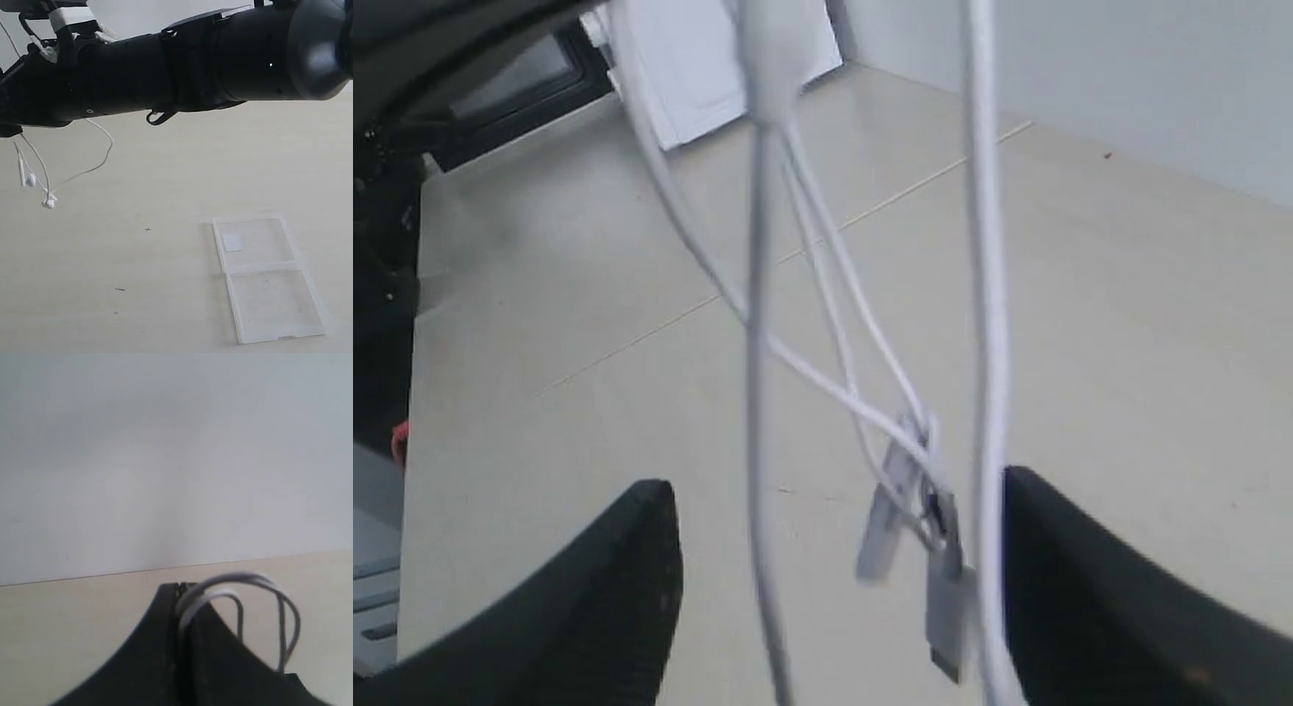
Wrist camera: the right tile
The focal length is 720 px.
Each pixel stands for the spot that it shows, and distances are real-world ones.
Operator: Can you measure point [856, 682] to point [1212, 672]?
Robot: approx. 13.7 inches
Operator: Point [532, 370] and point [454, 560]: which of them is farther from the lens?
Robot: point [532, 370]
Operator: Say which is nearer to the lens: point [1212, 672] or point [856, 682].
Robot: point [1212, 672]
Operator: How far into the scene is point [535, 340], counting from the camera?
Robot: approx. 29.7 inches
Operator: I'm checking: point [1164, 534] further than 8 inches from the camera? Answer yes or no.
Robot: yes
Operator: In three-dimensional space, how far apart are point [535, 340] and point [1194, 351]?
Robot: approx. 23.9 inches
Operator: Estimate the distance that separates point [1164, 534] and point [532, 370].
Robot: approx. 22.5 inches
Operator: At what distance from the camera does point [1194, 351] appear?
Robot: approx. 18.6 inches
